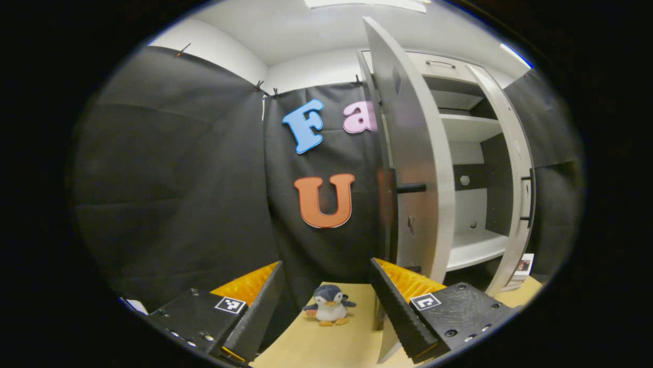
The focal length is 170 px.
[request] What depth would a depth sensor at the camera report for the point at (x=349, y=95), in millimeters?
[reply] 895
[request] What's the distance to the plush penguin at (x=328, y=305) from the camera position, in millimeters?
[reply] 462
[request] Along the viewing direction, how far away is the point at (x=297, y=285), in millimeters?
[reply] 905
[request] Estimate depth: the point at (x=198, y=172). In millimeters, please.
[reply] 530
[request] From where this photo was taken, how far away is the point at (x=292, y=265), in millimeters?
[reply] 909
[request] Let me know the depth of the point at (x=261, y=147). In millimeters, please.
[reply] 884
